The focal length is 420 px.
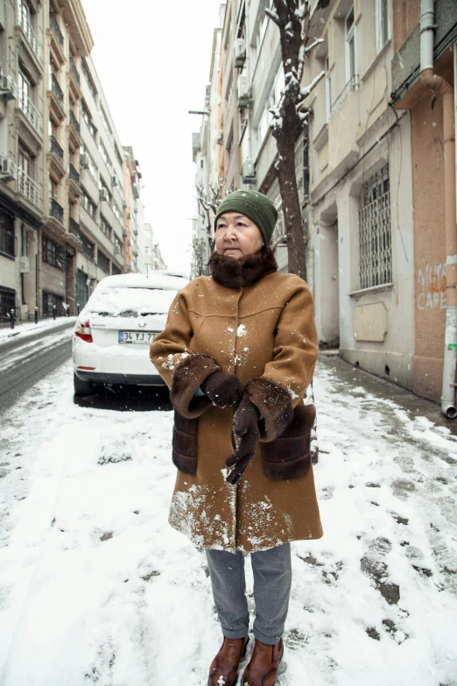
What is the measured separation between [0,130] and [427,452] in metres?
22.9

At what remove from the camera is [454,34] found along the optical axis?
464 centimetres

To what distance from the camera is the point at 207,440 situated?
4.72 ft

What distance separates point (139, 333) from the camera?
4.90 m

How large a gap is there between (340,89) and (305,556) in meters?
9.51

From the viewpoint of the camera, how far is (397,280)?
6406 mm

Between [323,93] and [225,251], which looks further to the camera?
[323,93]

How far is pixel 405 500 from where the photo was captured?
2.81m

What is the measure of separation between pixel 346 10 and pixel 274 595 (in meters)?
10.7

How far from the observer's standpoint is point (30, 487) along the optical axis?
294 cm

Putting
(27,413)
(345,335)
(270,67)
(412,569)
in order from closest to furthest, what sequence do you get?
1. (412,569)
2. (27,413)
3. (345,335)
4. (270,67)

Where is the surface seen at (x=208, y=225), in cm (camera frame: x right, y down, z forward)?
(-109, -649, 2336)

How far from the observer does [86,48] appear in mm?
34219

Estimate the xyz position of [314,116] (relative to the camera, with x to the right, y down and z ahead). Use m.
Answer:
(2.17, -5.70, 10.66)

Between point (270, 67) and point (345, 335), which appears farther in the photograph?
point (270, 67)

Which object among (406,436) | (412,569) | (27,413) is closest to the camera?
(412,569)

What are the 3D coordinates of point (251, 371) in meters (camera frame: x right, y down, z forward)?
(0.08, 0.09, 1.42)

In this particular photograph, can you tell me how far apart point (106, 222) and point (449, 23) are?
45.9 meters

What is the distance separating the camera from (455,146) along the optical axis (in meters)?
4.86

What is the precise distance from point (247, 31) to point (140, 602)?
76.0 feet

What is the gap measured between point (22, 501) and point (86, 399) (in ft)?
9.07

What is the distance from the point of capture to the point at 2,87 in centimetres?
1892

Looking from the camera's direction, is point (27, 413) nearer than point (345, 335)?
Yes
